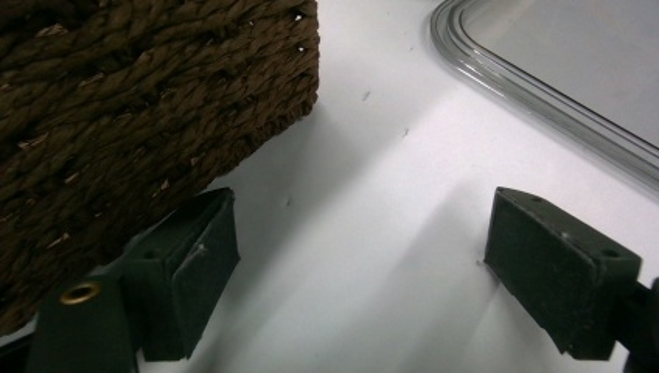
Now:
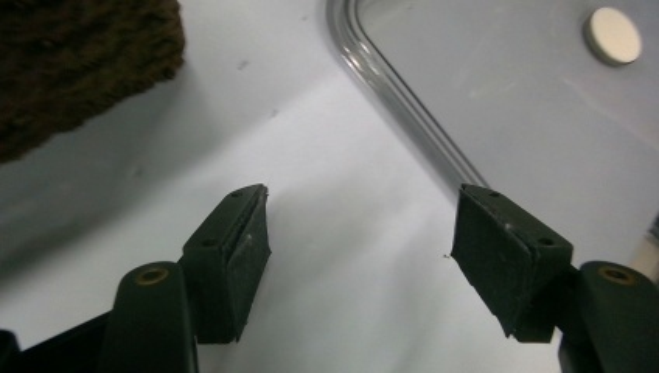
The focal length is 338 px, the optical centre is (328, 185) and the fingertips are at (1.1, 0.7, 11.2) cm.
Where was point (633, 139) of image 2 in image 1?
out of view
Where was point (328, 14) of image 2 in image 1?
[433, 36]
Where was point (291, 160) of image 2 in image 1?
[435, 172]
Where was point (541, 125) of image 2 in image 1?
out of view
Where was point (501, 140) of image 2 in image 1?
out of view
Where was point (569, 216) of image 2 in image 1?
out of view
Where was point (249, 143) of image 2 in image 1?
[389, 162]
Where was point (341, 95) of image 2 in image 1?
[467, 104]
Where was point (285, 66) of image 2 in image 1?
[405, 88]
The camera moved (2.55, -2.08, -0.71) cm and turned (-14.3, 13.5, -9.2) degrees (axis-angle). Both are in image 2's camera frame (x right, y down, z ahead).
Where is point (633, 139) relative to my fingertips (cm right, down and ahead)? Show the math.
Same point in image 1: out of view, so can't triangulate
Estimated depth ≈ 18.0 cm
Right of the camera ≈ 16.4 cm
Down from the camera ≈ -2.5 cm
Offset = (right, down, depth) − fingertips = (16.4, -2.5, 18.0) − (1.1, 0.7, 11.2) = (15.3, -3.2, 6.8) cm
Between the fingers? no
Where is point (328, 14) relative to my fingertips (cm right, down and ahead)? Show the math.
Same point in image 1: (433, 36)
Lens distortion: small
Corrected for the turn = (433, 36) rotated by (14.3, -13.5, 9.2) degrees = (390, -52)
Shift in y = -52 − 14 = -66 px
Pixels from centre = -52 − 185 = -237 px
Depth = (focal length × move down − pixels from centre × move ahead) ÷ shift = (338 × (-2.08) − (-237) × (-0.71)) ÷ (-66) = (-703.04 − 168.27) ÷ (-66) = -871.31 ÷ (-66) = 13.2 cm
Right of the camera = (x − centre x) × depth ÷ focal length = (328 − 328) × 13.2 ÷ 338 = 0.0 cm
Down from the camera = (y − centre y) × depth ÷ focal length = (14 − 185) × 13.2 ÷ 338 = -6.7 cm
Offset = (right, down, depth) − fingertips = (0.0, -6.7, 13.2) − (1.1, 0.7, 11.2) = (-1.1, -7.4, 2.0) cm
Between the fingers? no
